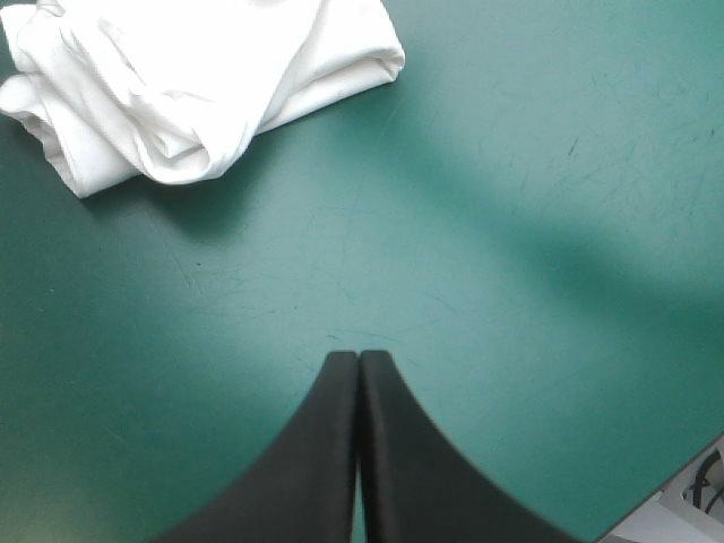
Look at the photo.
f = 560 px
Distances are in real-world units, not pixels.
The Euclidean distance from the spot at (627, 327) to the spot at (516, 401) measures 10 cm.
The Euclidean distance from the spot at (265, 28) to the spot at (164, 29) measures 7 cm.
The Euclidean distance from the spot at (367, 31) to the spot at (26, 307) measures 29 cm.
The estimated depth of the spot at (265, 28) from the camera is 39 cm.
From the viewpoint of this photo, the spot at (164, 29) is 37 cm away.
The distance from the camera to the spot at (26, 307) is 35 cm.
